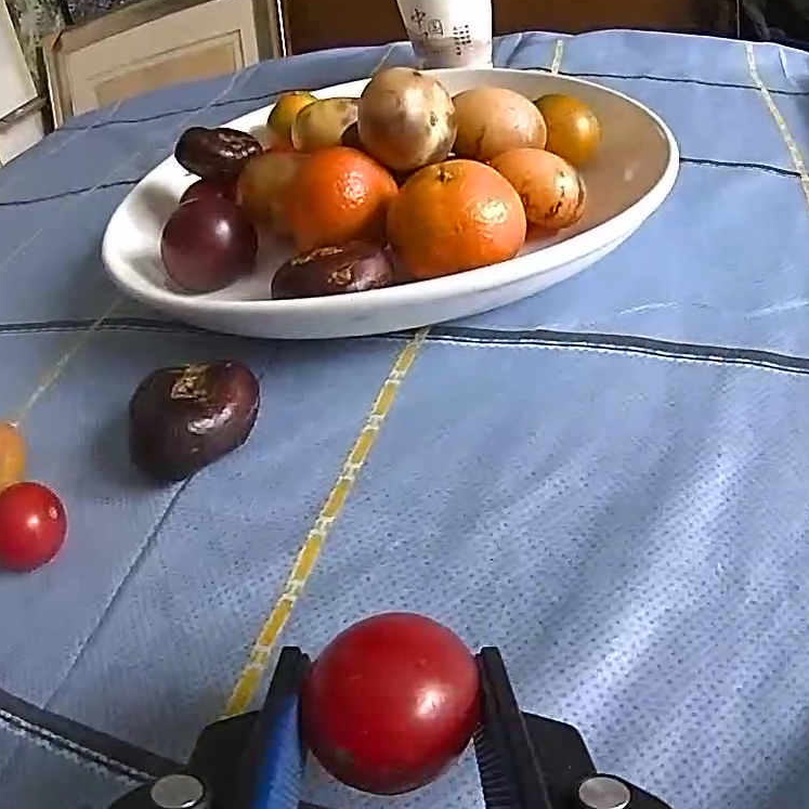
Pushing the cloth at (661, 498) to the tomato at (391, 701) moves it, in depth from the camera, closer
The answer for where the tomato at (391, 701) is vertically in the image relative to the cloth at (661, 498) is down.
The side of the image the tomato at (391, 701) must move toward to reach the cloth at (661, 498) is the right.
